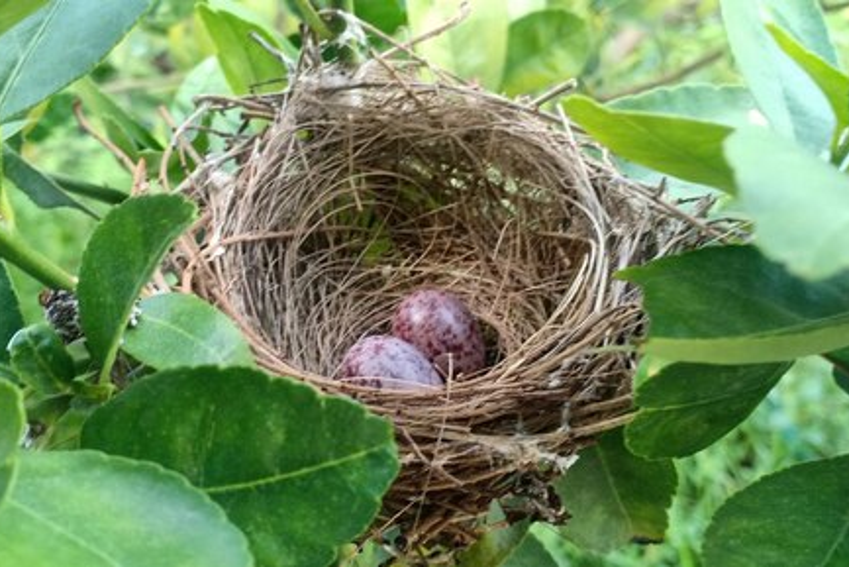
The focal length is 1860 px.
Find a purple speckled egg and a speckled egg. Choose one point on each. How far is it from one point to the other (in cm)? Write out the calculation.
Purple speckled egg: at (389, 365), depth ~ 36.2 cm
Speckled egg: at (442, 330), depth ~ 38.7 cm
Offset in the image plane ~ 1.3 cm
Depth offset = 38.7 - 36.2 = 2.5 cm
Distance = sqrt(offset in the image plane**2 + depth offset**2) = sqrt(1.3**2 + 2.5**2) = 2.8 cm
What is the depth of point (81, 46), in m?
0.26
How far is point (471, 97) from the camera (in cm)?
34.4
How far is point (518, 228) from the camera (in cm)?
37.8
